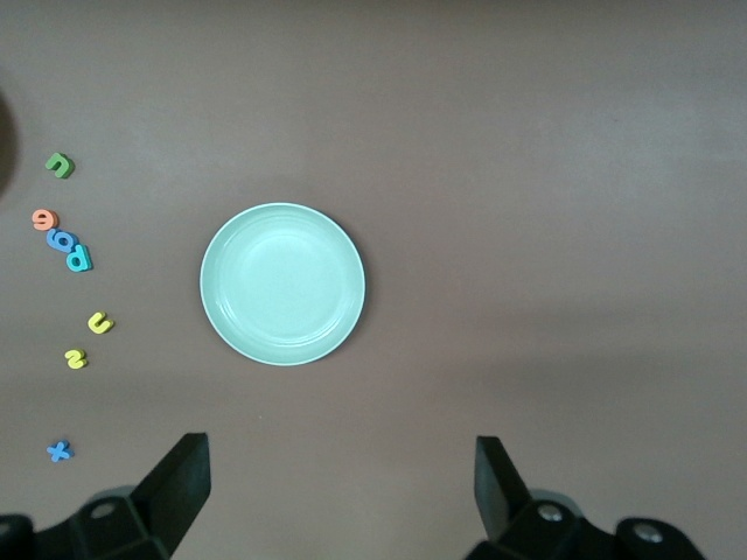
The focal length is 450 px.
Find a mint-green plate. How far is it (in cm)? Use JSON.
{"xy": [281, 274], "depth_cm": 56.2}
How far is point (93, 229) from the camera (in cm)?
55.9
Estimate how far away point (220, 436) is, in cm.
60.0
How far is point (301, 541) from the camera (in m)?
0.623
